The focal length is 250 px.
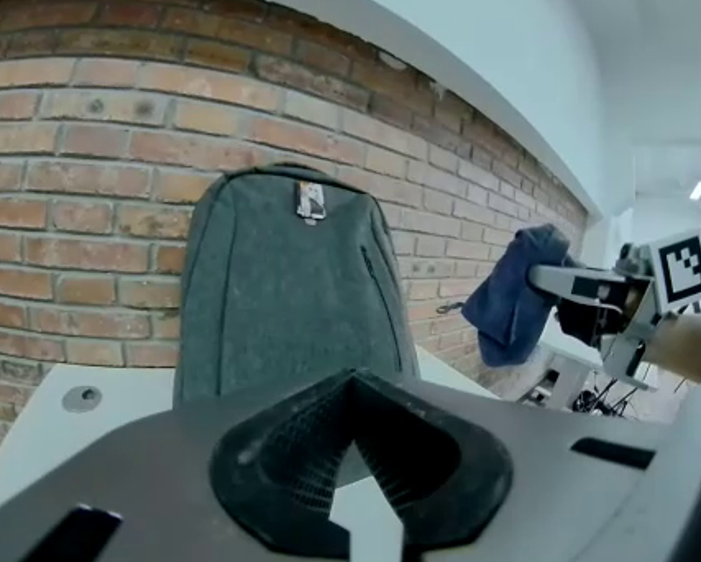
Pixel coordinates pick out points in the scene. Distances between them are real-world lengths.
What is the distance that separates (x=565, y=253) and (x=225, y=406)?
0.31 meters

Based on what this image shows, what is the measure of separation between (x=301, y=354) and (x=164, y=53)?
498 mm

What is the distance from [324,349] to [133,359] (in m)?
0.39

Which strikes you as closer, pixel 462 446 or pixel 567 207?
pixel 462 446

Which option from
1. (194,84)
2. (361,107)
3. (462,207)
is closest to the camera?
(194,84)

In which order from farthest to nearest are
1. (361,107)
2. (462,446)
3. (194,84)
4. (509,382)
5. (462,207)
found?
(509,382), (462,207), (361,107), (194,84), (462,446)

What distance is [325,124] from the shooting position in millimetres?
411

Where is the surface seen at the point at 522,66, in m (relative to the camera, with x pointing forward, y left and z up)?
(0.454, -0.491, 0.583)

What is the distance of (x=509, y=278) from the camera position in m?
0.26

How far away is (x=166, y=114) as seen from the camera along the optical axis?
0.28 metres

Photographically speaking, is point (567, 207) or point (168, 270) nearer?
point (168, 270)

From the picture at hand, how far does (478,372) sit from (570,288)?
3.005 feet

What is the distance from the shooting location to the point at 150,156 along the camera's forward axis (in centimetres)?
29.0

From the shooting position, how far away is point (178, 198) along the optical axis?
1.084ft

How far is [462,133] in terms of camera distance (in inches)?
22.99

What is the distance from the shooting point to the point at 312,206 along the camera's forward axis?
0.35m

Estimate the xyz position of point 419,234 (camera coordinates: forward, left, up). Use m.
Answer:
(0.598, -0.173, 0.116)

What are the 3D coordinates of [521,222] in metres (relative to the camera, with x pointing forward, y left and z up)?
(0.858, -0.686, 0.219)

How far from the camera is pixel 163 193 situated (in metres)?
0.32

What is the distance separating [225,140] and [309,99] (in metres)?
0.17

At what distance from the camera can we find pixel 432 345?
743mm

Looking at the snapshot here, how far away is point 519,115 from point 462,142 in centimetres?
17.9
